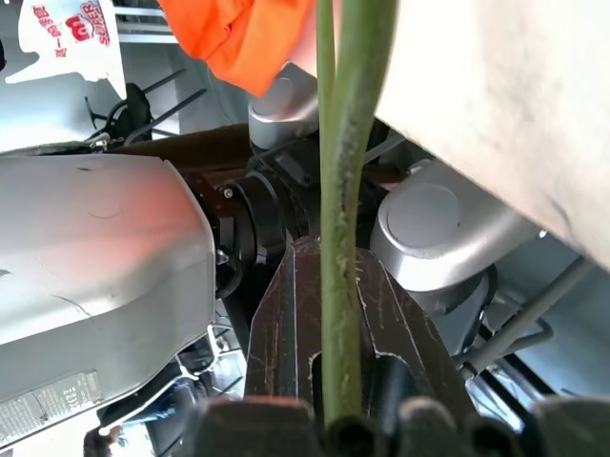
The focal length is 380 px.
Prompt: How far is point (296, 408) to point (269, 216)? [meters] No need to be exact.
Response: 0.25 m

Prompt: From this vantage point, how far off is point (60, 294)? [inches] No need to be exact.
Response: 7 in

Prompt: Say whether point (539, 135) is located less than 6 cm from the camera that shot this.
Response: no

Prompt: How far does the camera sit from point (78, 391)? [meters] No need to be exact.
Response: 0.19 m

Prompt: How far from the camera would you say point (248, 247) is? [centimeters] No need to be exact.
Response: 28 cm

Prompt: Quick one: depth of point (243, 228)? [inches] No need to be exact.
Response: 11 in

